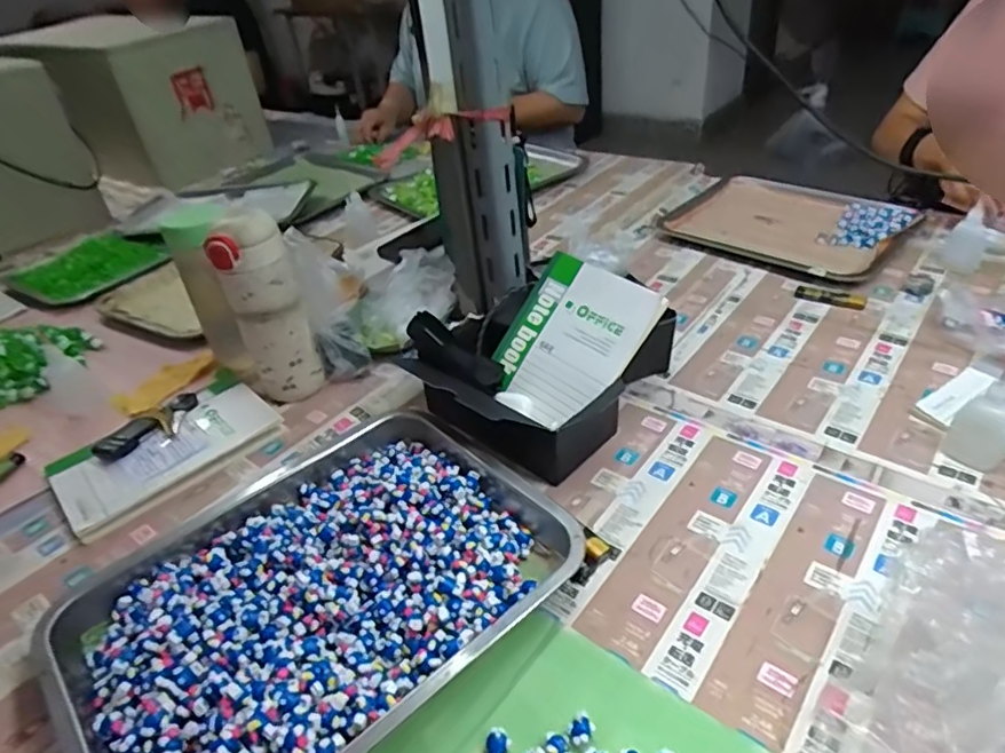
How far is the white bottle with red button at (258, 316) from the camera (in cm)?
70.3
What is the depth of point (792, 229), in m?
0.964
